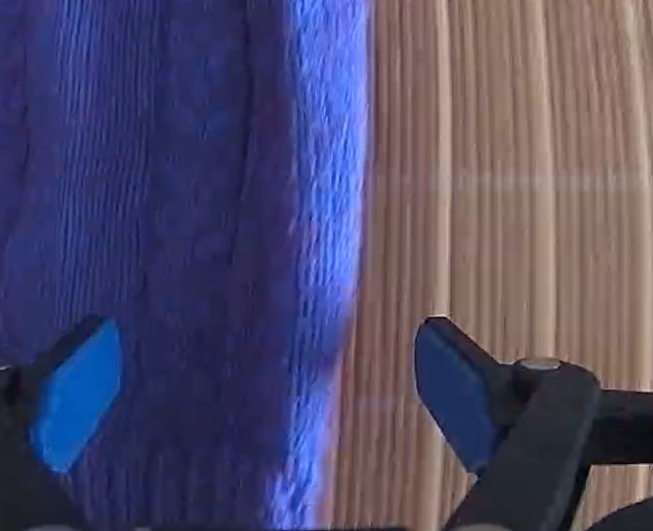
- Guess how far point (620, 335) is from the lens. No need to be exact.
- 7 inches
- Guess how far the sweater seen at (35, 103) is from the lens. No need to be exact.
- 7 inches
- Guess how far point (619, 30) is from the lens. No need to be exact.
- 7 inches
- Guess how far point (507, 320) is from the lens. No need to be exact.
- 7 inches
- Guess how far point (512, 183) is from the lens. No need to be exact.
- 7 inches
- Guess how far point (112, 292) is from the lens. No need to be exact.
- 7 inches
